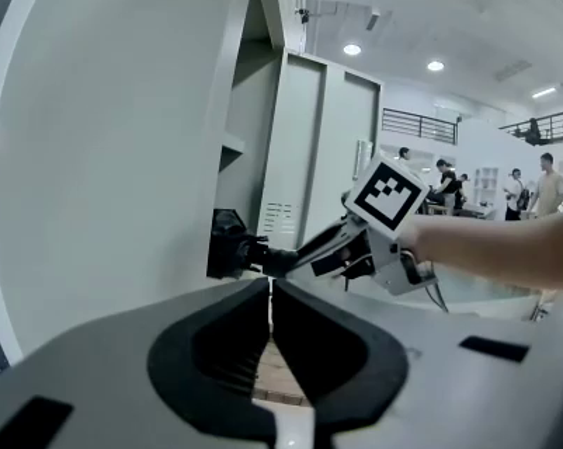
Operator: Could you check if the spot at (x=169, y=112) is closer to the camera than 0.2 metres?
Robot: yes
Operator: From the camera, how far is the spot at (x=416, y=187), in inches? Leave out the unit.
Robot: 7.6
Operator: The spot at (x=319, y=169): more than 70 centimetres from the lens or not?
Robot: no
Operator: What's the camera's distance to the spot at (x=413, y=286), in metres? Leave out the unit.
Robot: 0.238
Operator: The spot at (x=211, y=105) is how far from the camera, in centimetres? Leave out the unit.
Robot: 11.3
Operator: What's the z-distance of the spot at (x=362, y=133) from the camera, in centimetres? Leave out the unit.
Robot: 43.8
